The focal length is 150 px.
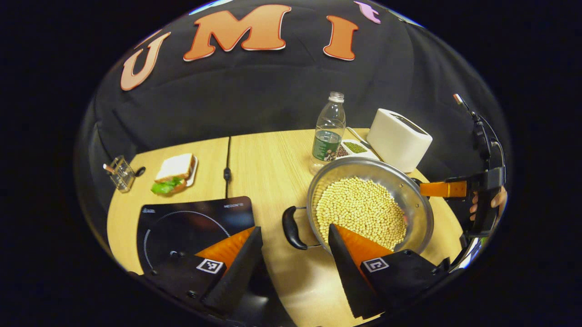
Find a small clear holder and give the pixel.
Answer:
(120, 173)

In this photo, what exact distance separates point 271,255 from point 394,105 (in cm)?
82.4

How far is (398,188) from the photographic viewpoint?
0.28m

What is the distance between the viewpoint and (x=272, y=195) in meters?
0.31

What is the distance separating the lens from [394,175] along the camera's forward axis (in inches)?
11.22

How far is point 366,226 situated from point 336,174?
14.2cm

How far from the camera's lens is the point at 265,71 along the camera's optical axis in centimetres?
39.3

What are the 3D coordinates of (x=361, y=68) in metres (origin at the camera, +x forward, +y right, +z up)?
(0.411, 0.291, 0.441)

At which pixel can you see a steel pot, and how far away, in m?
(406,190), 0.259 m

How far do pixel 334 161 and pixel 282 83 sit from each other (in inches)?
14.87

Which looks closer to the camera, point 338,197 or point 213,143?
point 338,197

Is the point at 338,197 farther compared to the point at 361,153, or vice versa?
the point at 361,153

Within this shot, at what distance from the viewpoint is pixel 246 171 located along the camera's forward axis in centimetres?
36.7

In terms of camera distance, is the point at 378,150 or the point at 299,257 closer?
the point at 299,257

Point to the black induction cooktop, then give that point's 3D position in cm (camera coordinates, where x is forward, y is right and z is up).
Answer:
[191, 220], at (19.7, -17.6, -11.5)

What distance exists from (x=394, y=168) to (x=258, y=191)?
0.33 meters

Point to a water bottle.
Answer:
(328, 134)

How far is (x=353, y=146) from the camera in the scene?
0.47 metres

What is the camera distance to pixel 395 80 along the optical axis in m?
0.42

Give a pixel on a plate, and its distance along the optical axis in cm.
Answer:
(191, 178), 31.6 cm

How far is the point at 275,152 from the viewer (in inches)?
17.42

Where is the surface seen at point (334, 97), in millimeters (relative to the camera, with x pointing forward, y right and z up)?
(240, 84, 143)
